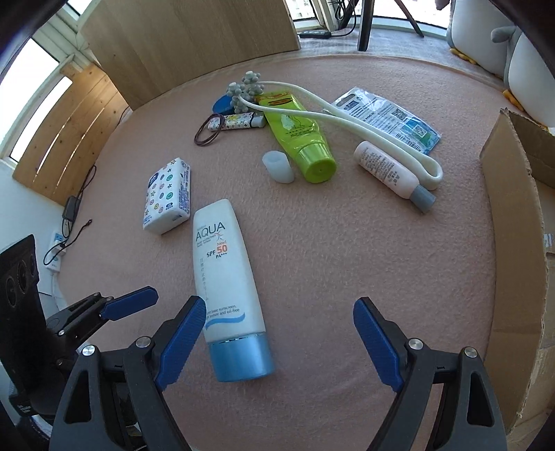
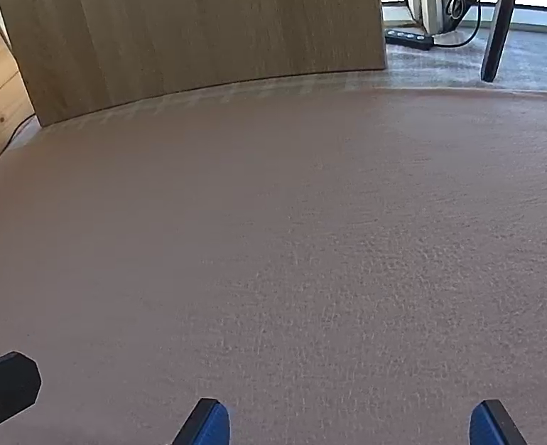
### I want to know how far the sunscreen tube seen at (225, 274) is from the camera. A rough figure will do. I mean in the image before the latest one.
141 millimeters

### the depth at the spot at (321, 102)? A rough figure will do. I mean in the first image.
167 millimeters

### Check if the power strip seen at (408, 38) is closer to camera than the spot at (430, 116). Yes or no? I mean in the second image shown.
No

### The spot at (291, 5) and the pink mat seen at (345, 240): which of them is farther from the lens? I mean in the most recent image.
The spot at (291, 5)

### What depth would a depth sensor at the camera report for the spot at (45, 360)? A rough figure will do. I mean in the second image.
309 millimeters

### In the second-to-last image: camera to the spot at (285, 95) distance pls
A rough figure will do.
210 millimeters

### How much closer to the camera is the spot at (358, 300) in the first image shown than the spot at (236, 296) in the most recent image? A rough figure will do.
189 millimeters

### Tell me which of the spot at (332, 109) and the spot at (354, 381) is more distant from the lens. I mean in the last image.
The spot at (332, 109)

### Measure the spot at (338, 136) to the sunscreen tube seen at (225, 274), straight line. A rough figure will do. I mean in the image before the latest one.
154 millimeters

